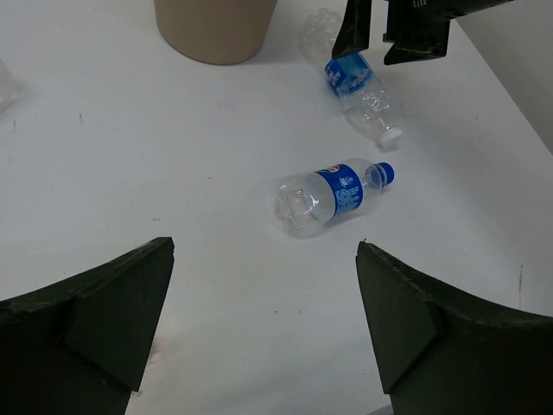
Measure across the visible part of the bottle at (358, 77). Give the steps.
True size ≈ 5.7 cm
Opposite edges: (335, 92), (371, 69)
Size in pixels = √((371 − 335)² + (92 − 69)²) = 43 px
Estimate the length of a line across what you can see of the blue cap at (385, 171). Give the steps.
True size ≈ 2.7 cm
Opposite edges: (383, 162), (389, 183)
Size in pixels = √((389 − 383)² + (183 − 162)²) = 22 px
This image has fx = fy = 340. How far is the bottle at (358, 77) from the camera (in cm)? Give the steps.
Distance = focal length × true size ÷ size in pixels = 340 × 5.7 ÷ 43 = 45.1 cm
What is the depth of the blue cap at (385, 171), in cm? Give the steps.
Distance = focal length × true size ÷ size in pixels = 340 × 2.7 ÷ 22 = 41.7 cm
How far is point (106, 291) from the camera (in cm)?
9.3
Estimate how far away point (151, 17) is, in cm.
48.1
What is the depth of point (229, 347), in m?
0.317
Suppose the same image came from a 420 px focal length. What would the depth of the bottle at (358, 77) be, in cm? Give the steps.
Distance = focal length × true size ÷ size in pixels = 420 × 5.7 ÷ 43 = 55.7 cm
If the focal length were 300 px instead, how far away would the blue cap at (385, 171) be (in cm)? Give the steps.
Distance = focal length × true size ÷ size in pixels = 300 × 2.7 ÷ 22 = 36.8 cm
